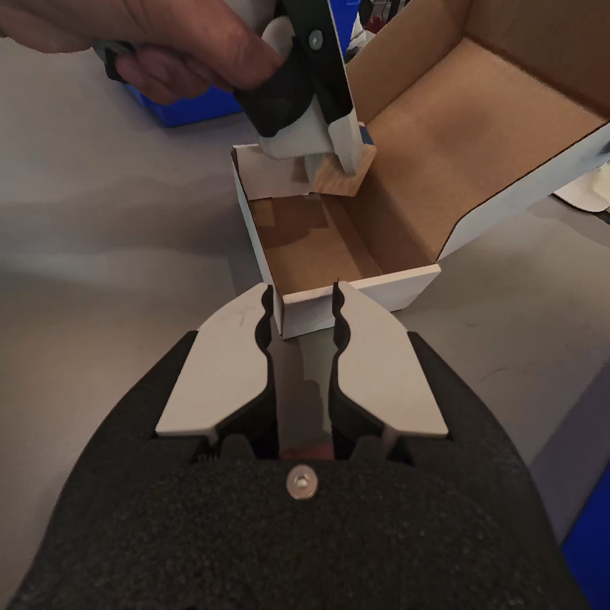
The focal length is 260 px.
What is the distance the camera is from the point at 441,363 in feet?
0.264

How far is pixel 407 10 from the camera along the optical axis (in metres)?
0.172

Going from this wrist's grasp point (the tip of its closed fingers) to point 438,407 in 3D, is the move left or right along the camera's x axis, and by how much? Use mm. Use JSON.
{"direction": "right", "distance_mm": 36}

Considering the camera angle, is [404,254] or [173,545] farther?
[404,254]

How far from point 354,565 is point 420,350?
6.0 cm

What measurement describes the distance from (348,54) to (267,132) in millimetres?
528

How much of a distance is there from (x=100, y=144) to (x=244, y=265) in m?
0.228

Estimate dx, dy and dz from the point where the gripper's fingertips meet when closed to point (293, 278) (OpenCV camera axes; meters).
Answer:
(-0.009, -0.012, 0.067)

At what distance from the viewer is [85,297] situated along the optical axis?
186mm

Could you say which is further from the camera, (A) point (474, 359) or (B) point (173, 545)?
(A) point (474, 359)

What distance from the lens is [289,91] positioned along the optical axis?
0.125 metres

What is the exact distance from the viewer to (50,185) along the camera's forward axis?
0.238m

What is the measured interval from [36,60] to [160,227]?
38.8cm

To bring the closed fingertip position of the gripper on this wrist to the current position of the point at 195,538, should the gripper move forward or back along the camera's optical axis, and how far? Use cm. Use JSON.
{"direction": "back", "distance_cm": 10.1}

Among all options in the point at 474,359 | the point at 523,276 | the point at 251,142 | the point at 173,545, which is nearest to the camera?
the point at 173,545

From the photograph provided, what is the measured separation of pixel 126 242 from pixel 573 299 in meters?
0.397

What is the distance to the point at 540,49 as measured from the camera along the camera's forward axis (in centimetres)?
14.6

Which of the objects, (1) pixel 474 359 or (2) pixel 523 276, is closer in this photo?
(1) pixel 474 359

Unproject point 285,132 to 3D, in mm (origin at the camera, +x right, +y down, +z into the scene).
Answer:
(-11, -101, 150)

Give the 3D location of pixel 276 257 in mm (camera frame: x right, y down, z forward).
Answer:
(-24, -40, 219)

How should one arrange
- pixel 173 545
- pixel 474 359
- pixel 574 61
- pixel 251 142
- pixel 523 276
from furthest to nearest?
pixel 251 142
pixel 523 276
pixel 474 359
pixel 574 61
pixel 173 545

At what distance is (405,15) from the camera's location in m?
0.174

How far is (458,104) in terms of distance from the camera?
179 mm

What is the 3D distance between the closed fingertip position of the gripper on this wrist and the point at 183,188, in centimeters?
19.6

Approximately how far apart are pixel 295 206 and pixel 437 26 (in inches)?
6.29

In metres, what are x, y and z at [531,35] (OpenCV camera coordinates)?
(0.131, -0.155, 0.148)

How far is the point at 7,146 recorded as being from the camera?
0.259m
